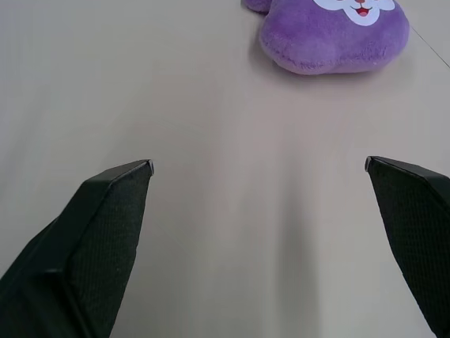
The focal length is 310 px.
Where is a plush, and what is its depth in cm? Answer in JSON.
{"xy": [330, 21], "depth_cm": 19.6}
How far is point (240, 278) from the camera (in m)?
0.146
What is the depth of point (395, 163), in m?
0.092
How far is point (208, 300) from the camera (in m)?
0.135
